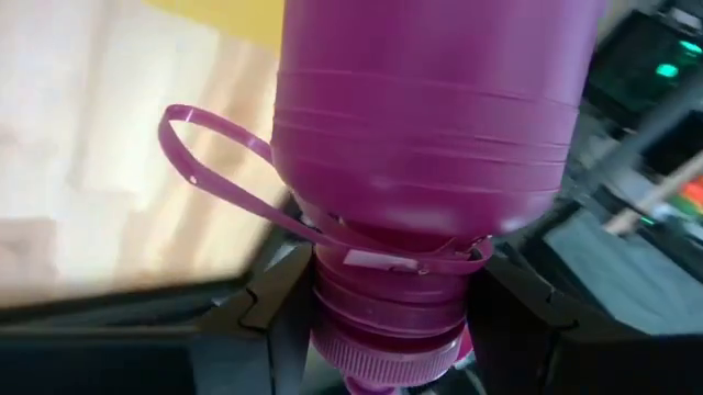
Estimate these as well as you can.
Estimate how far from the lens the spot at <531, 77> is. Roughly is fine. Tell me briefly. The camera is 7cm from the spot at <531, 77>.
Estimate how far from the lens the spot at <233, 172> is. Roughly is fine. Tell me briefly. The camera is 31cm from the spot at <233, 172>.
Estimate how far from the lens the spot at <344, 159> is. Roughly is fine. Tell me briefly. The camera is 7cm from the spot at <344, 159>.
Estimate how far from the lens the spot at <603, 48> is. Roughly is fine. Tell me briefly. The camera is 217cm from the spot at <603, 48>.
Estimate how far from the lens the spot at <316, 269> is. Roughly is fine. Tell me briefly. The camera is 9cm from the spot at <316, 269>.
Estimate how far from the lens the spot at <413, 125> is. Roughly is fine. Tell me briefly. The camera is 7cm from the spot at <413, 125>.
how far between the spot at <685, 162> and the spot at <531, 77>
Roughly is fine. Tell me briefly. Roughly 273cm.
Estimate the true distance between the spot at <233, 172> and the spot at <603, 48>. Roughly is fine. Tell me briefly. I get 264cm.
